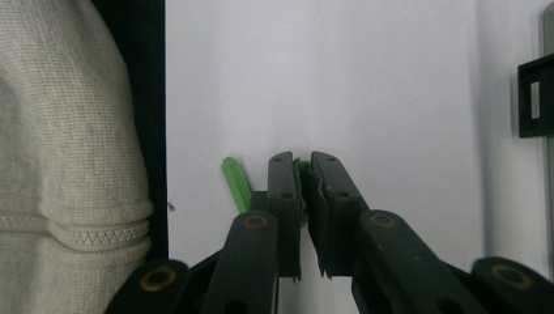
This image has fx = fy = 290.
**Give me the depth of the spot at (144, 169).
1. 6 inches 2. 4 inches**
1.

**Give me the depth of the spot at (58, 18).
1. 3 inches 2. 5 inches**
2.

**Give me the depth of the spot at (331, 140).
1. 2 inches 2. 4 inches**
2.

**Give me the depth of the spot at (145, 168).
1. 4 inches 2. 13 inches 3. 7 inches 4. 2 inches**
3.

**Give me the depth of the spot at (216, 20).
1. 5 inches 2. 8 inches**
1.

